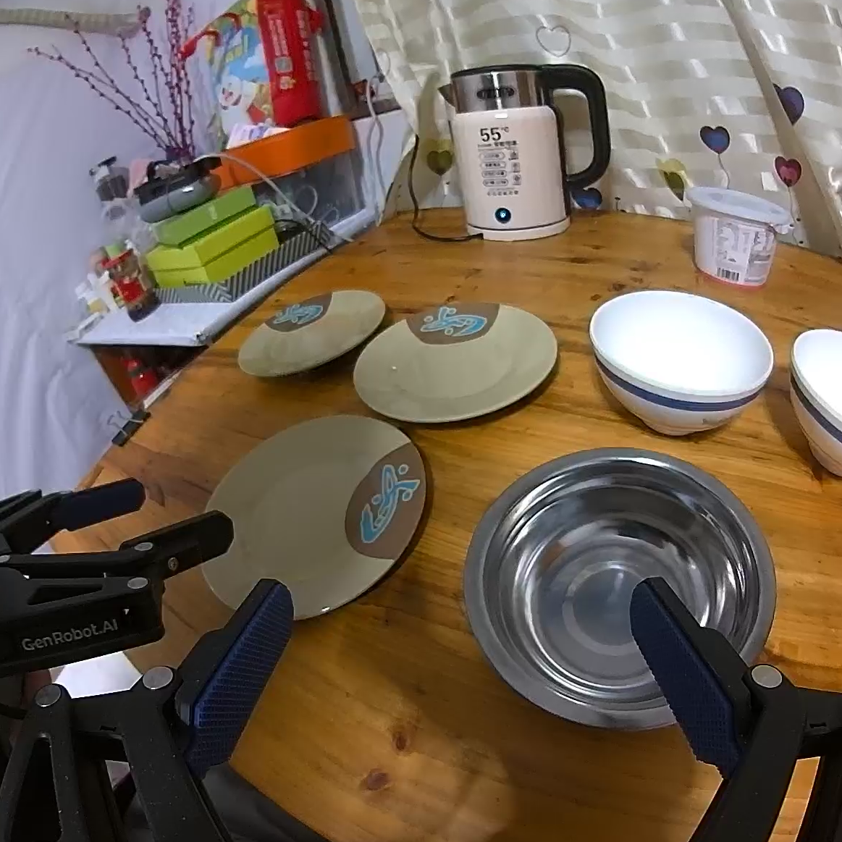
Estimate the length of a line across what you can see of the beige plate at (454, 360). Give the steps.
Physical span ≈ 15.0 cm
Edges: (354, 383), (555, 340)
Apparent span = √((555 - 354)² + (383 - 340)²) = 206 px
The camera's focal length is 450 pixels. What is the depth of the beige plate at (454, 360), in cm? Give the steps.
Depth = focal length · physical span / apparent span = 450 · 15.0 / 206 = 32.8 cm
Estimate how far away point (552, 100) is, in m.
0.415
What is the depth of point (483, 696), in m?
0.174
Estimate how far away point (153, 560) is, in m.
0.126
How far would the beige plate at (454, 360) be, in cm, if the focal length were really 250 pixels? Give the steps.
Depth = focal length · physical span / apparent span = 250 · 15.0 / 206 = 18.2 cm
